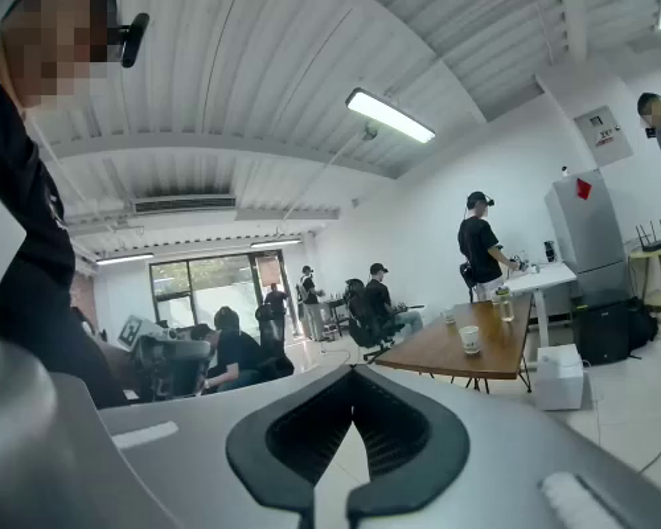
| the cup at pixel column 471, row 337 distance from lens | 62 cm |
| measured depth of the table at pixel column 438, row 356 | 72 cm |
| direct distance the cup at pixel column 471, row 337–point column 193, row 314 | 536 cm |
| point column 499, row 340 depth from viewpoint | 62 cm |
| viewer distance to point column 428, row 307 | 276 cm |
